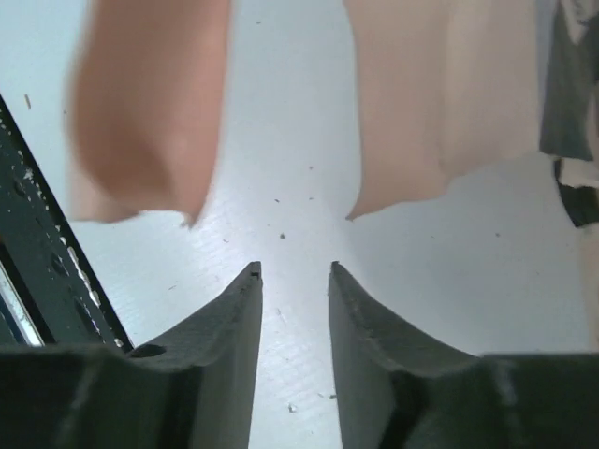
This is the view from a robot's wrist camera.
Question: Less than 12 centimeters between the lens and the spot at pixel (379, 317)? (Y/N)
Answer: Y

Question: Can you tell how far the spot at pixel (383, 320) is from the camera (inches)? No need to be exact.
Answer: The camera is 4 inches from the spot at pixel (383, 320).

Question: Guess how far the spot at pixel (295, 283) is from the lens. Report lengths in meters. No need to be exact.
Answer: 0.22 meters from the camera.

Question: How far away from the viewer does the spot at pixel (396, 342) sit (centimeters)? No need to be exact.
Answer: Looks like 8 centimeters.

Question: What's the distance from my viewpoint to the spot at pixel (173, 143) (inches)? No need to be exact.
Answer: Roughly 9 inches.

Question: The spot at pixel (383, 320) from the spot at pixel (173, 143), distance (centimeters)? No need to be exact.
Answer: approx 17 centimeters

